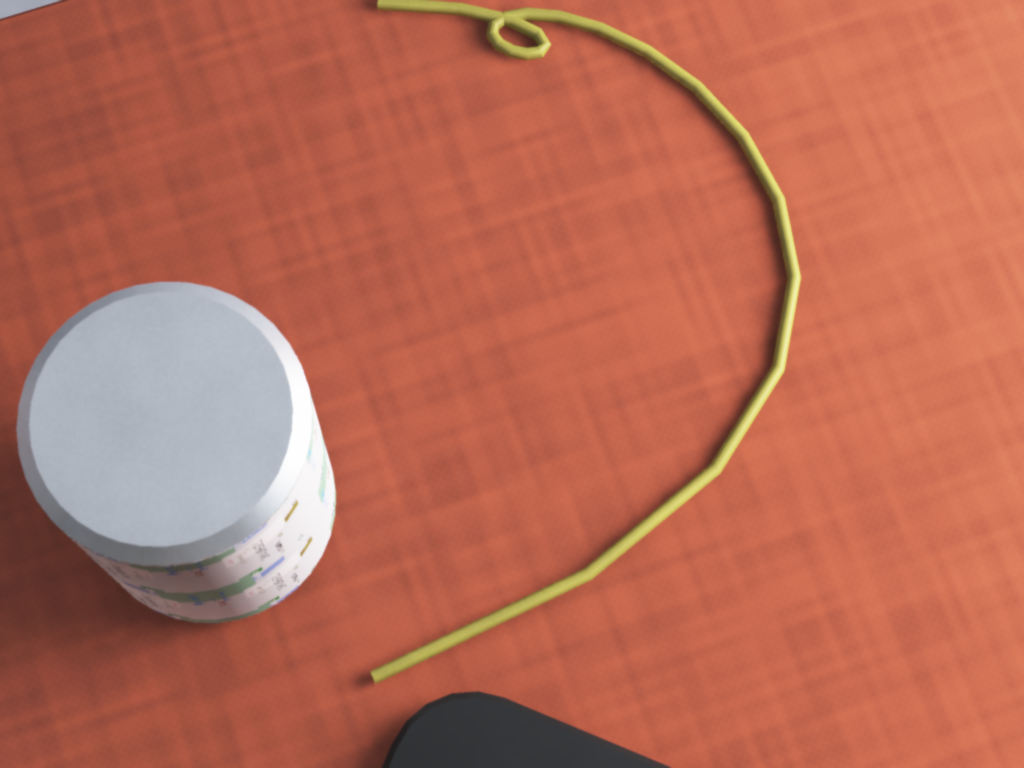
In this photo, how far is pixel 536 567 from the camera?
0.57 metres

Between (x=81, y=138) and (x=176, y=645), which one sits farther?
(x=81, y=138)

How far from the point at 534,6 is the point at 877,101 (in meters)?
0.12

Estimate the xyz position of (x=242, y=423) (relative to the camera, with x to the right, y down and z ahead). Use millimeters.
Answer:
(-68, 10, 469)

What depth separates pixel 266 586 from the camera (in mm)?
532

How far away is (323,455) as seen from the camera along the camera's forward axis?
51.8cm

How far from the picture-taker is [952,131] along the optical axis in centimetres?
61.5

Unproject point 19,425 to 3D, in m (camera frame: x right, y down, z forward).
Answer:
(-0.124, 0.010, 0.471)

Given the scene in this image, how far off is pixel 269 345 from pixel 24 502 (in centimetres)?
14.0

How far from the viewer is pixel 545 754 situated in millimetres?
549

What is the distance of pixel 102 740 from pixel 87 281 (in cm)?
14.4

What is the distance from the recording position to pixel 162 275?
1.949 feet

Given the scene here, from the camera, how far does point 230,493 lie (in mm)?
464

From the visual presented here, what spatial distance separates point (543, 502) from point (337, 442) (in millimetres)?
67

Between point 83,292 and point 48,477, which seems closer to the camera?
point 48,477

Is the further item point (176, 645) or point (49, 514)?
point (176, 645)

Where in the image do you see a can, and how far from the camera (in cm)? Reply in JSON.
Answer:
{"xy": [180, 450], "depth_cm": 46.7}

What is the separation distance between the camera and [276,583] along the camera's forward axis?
537 millimetres
